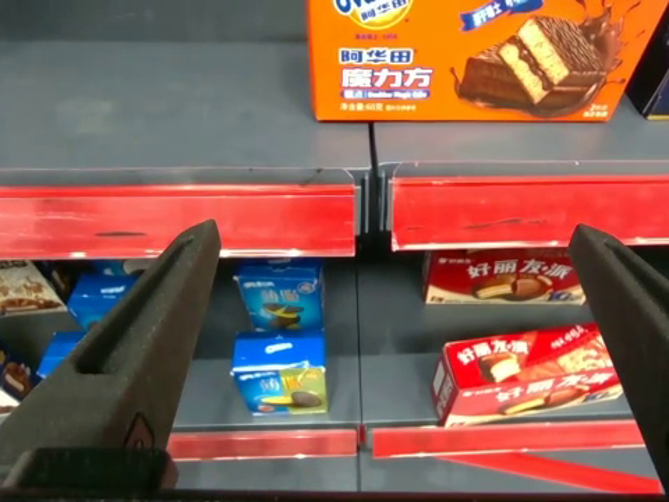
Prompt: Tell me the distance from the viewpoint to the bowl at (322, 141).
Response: bowl not found

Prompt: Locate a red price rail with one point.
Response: (145, 221)

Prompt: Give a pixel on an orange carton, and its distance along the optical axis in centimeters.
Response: (480, 57), 23 centimeters

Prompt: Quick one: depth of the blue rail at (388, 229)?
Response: not in the image

